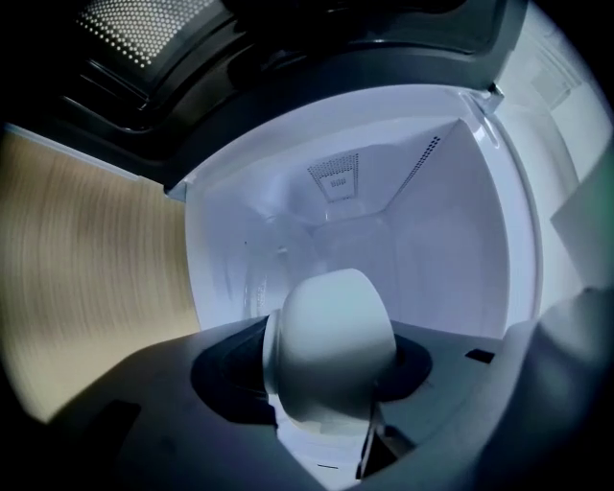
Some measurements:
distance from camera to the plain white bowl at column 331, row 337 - 0.07 m
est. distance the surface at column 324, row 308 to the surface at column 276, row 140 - 0.10 m
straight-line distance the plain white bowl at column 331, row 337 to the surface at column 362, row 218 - 0.26 m
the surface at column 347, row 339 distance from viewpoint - 0.07 m
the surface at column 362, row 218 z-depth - 0.29 m
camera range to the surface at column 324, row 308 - 0.08 m
